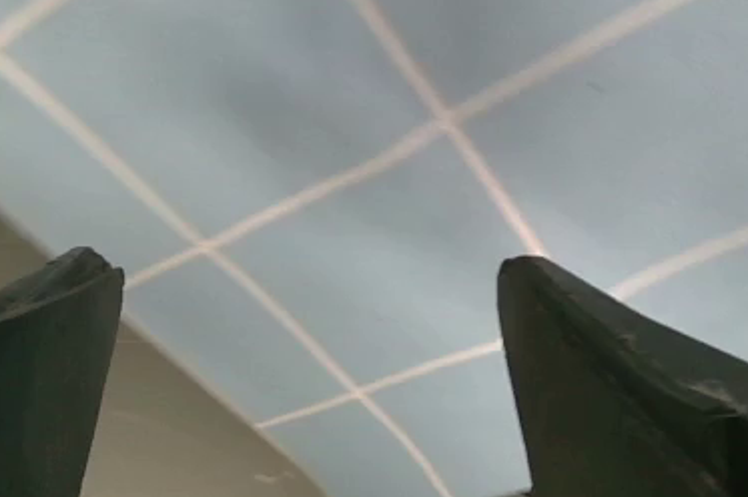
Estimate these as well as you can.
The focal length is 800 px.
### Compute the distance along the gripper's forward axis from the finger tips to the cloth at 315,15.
Roughly 0.072 meters

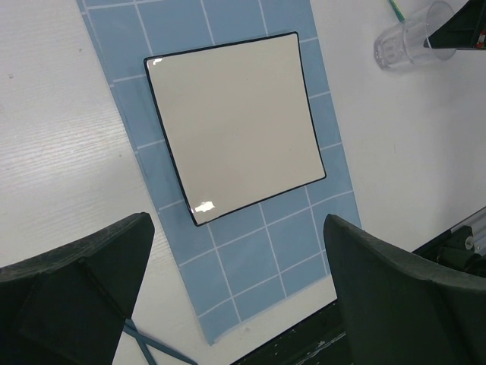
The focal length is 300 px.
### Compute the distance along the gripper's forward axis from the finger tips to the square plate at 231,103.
Roughly 0.254 meters

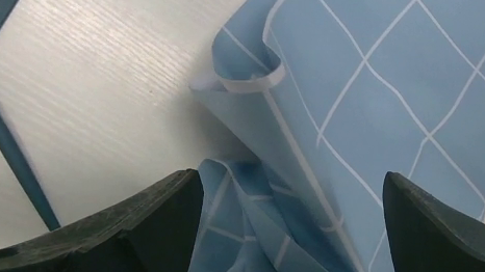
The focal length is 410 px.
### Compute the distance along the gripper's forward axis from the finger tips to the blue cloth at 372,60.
Roughly 0.169 meters

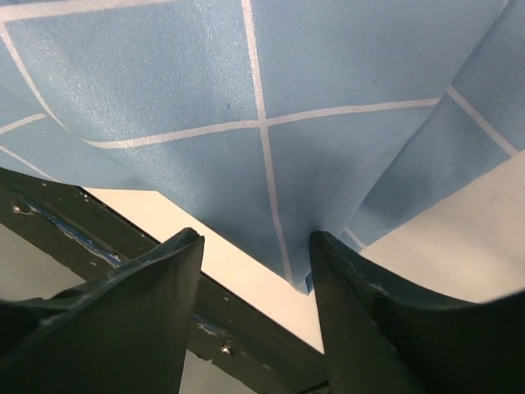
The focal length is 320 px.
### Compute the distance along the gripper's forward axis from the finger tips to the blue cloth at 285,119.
Roughly 0.019 meters

